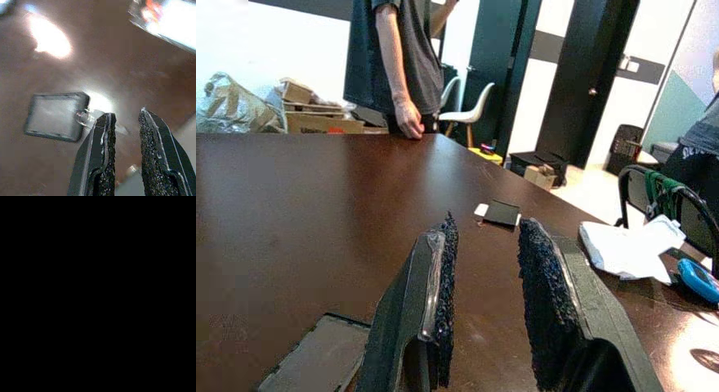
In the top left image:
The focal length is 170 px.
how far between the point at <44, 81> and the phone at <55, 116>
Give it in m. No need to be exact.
0.07 m.
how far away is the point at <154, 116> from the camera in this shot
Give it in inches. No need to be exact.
4 in.
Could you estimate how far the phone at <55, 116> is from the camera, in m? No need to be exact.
0.25 m.
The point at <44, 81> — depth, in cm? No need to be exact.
29 cm.
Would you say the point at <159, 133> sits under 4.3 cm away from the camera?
No.
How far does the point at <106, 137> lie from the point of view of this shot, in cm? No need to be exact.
8 cm.
